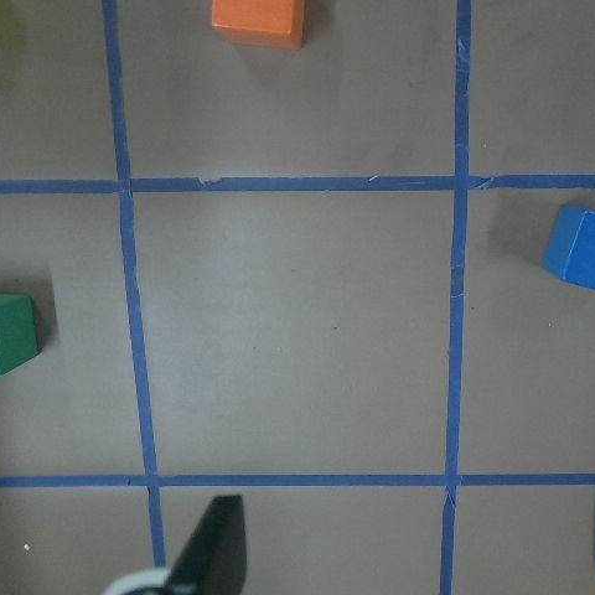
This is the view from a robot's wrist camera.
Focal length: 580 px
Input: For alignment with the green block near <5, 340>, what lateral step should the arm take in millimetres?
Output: Left 274 mm
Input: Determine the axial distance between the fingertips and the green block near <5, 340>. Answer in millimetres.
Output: Around 249 mm
